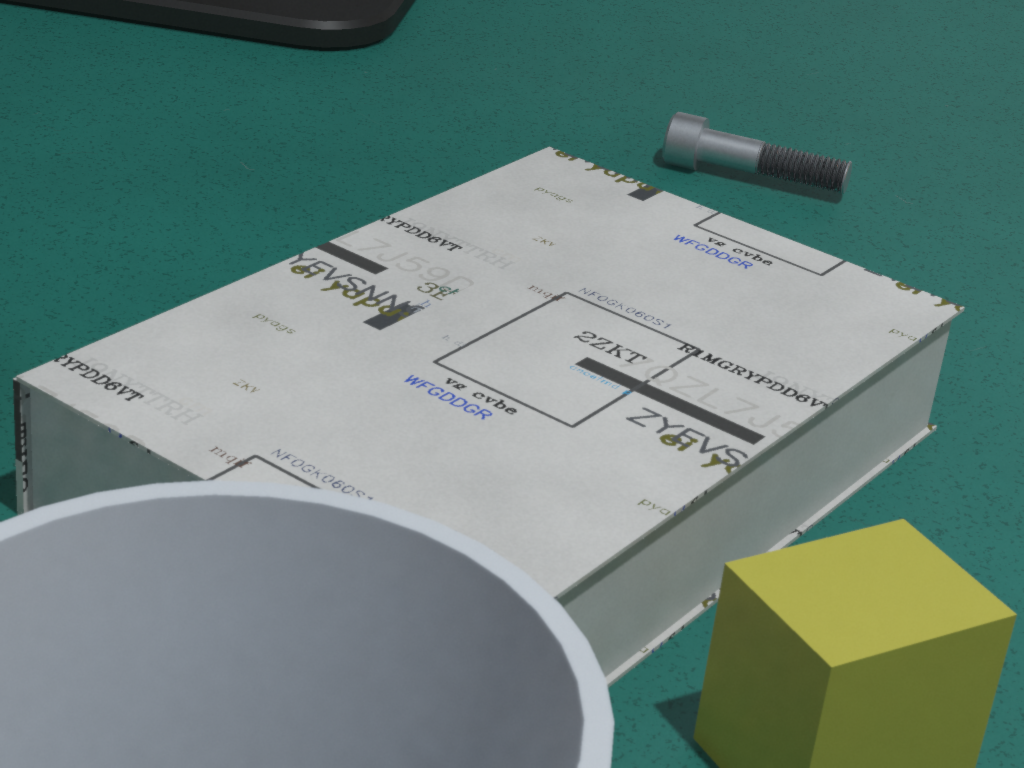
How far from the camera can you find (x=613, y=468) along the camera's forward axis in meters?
0.372

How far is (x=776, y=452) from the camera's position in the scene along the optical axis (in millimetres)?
394

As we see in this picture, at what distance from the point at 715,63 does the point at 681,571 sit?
1.053 ft

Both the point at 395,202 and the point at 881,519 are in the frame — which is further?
the point at 395,202

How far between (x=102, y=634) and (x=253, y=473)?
0.130 meters

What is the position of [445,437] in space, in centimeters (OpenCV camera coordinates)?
(-1.3, 1.0, 37.6)

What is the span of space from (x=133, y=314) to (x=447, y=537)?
264 millimetres

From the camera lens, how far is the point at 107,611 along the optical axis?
0.753 feet

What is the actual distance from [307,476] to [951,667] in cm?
11.8

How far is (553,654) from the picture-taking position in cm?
21.2

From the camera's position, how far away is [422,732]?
0.234 meters

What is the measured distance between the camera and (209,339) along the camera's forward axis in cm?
40.1

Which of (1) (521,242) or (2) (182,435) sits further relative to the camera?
(1) (521,242)

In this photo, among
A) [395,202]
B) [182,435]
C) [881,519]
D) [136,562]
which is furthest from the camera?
[395,202]

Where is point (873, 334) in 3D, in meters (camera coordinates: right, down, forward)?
(0.078, -0.011, 0.431)

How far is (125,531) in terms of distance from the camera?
8.92 inches

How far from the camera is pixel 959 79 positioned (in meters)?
0.672
